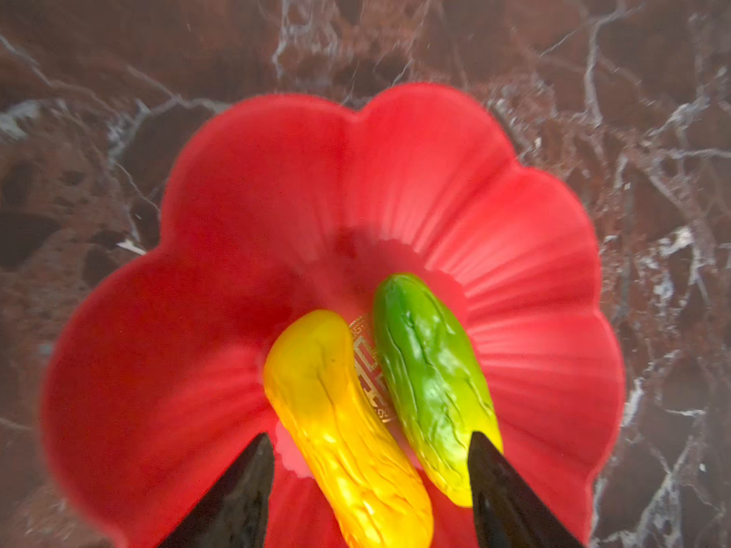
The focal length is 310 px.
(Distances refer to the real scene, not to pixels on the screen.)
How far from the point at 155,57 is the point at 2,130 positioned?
0.07 meters

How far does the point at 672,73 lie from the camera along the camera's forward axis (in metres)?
0.29

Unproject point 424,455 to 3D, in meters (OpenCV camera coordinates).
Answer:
(0.027, 0.077, 0.141)

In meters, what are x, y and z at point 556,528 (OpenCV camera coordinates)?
(0.037, 0.046, 0.060)

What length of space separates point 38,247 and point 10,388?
55 mm

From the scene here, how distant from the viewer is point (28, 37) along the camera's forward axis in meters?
0.14

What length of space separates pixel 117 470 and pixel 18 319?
0.08m

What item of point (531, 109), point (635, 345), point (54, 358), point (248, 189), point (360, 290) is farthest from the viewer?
point (635, 345)

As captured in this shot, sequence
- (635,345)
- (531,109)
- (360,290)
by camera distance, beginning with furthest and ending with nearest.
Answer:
(635,345) > (531,109) > (360,290)

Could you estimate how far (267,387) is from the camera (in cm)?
12.7

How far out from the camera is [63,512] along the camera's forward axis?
134 millimetres

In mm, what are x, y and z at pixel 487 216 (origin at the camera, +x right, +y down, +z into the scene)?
(70, -31, 177)

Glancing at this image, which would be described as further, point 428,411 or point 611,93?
point 611,93

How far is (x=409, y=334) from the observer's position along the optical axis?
0.14m

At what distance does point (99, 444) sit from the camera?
0.10 metres

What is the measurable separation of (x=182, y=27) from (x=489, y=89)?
189 millimetres

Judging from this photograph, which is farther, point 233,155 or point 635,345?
point 635,345

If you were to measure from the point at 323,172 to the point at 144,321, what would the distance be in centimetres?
8.9

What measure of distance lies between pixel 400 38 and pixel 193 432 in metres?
0.23

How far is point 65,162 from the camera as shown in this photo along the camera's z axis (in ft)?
0.46

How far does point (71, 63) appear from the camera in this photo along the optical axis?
0.14m

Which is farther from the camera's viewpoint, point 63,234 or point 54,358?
point 63,234

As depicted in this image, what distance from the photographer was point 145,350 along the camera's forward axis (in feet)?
0.37
